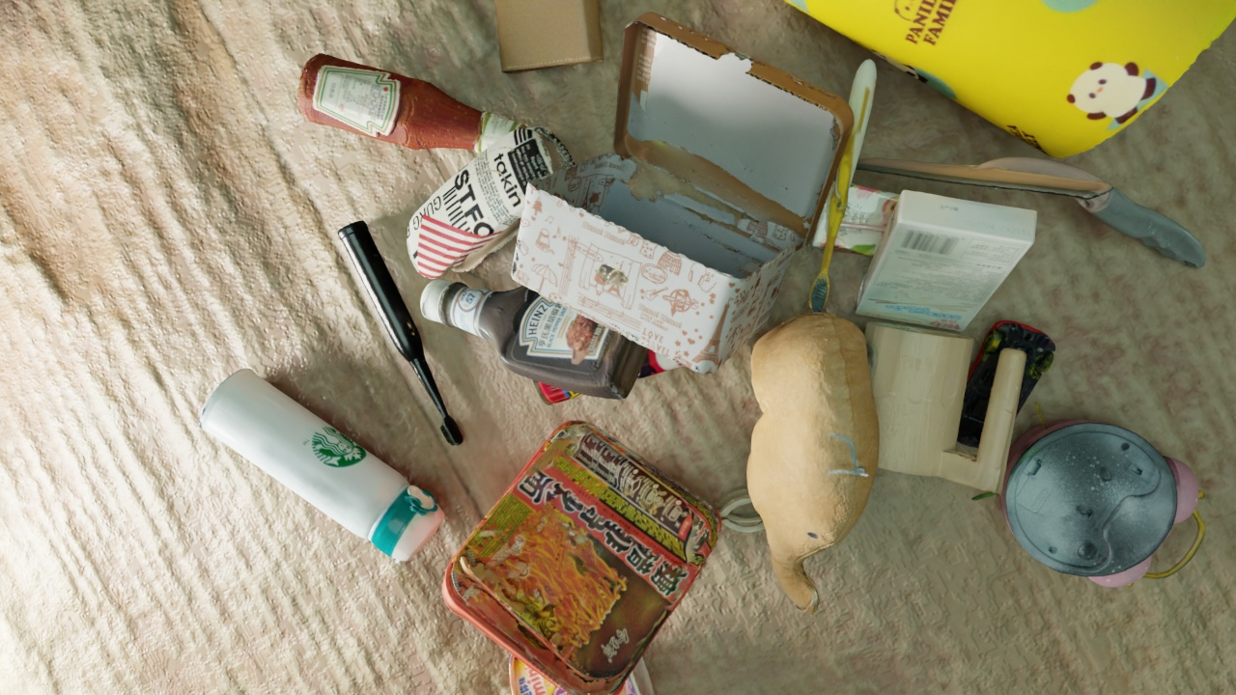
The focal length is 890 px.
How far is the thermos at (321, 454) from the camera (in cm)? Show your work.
Edges: (213, 390), (429, 539)
Actual size parallel to the image plane ≈ 23.2 cm
Size in the image = sqrt((429 - 213)^2 + (539 - 390)^2) = 262 px
Depth = focal length * actual size / size in the image = 890 * 23.2 / 262 = 78.8 cm
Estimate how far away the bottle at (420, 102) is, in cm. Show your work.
Edges: (302, 70), (517, 128)
Actual size parallel to the image plane ≈ 18.3 cm
Size in the image = sqrt((517 - 302)^2 + (128 - 70)^2) = 223 px
Depth = focal length * actual size / size in the image = 890 * 18.3 / 223 = 73.0 cm
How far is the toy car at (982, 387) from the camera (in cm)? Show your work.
Edges: (1030, 325), (969, 446)
Actual size parallel to the image plane ≈ 10.5 cm
Size in the image = sqrt((1030 - 969)^2 + (446 - 325)^2) = 136 px
Depth = focal length * actual size / size in the image = 890 * 10.5 / 136 = 68.7 cm
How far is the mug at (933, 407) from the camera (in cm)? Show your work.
Edges: (865, 336), (1024, 372)
Actual size parallel to the image plane ≈ 12.2 cm
Size in the image = sqrt((1024 - 865)^2 + (372 - 336)^2) = 163 px
Depth = focal length * actual size / size in the image = 890 * 12.2 / 163 = 66.6 cm
